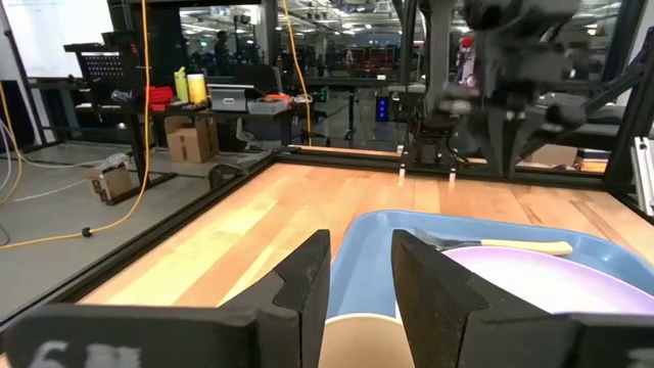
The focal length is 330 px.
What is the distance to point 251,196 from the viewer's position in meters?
0.63

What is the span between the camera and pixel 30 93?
359.5 cm

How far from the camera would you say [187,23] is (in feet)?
12.20

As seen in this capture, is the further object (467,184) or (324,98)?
(324,98)

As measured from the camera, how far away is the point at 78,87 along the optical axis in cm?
337.5

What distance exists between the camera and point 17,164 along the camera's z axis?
3.66 m

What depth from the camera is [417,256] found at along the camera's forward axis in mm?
81

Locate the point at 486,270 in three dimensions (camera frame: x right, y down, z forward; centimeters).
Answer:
(18.1, 9.6, 37.8)

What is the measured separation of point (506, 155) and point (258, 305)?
0.43 m

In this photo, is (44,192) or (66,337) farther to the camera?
(44,192)

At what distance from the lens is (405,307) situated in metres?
0.09

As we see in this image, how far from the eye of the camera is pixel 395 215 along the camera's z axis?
0.51m

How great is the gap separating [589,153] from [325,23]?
130.04 inches

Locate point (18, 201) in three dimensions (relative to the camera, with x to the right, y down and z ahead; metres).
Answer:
(-2.743, 0.131, 2.886)

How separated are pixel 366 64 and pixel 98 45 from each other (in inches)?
96.75

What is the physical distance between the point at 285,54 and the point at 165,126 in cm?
148.9

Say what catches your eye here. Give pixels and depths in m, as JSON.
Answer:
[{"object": "cup", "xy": [360, 342], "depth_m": 0.193}]

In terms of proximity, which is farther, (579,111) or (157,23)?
(157,23)
